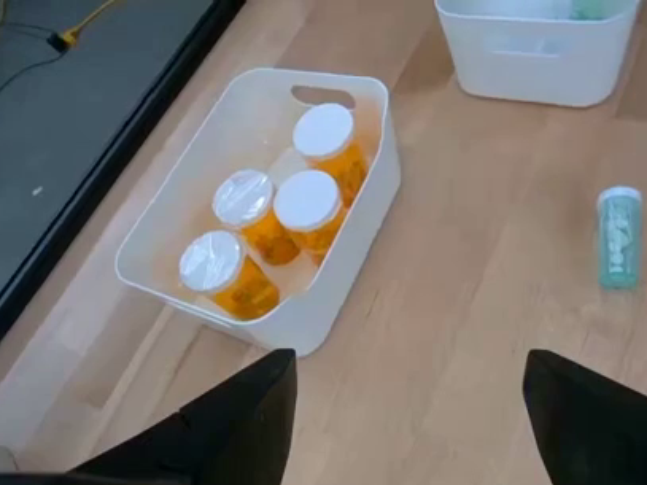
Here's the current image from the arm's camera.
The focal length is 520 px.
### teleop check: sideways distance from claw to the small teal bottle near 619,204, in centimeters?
Right 15.7 cm.

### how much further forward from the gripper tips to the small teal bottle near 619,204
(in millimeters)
237 mm.

